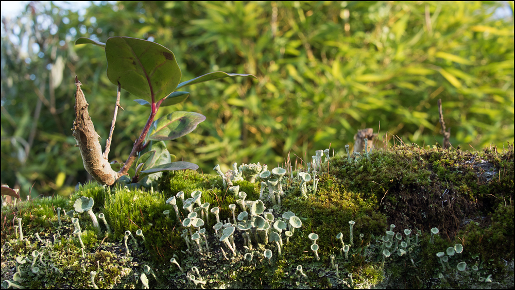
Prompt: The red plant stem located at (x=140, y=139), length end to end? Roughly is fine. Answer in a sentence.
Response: The object referred to as the red plant stem located at (x=140, y=139) is roughly 0.04 m long.

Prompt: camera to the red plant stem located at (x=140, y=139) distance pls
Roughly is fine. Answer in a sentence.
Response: In camera coordinates, the red plant stem located at (x=140, y=139) has a depth of 0.15 m.

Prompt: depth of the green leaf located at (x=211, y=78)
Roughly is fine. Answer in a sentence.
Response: In camera coordinates, the green leaf located at (x=211, y=78) has a depth of 0.15 m.

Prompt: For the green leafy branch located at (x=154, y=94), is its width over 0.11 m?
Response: Nope.

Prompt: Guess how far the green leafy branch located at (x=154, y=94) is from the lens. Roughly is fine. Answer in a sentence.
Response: The green leafy branch located at (x=154, y=94) sits 0.15 m from the camera.

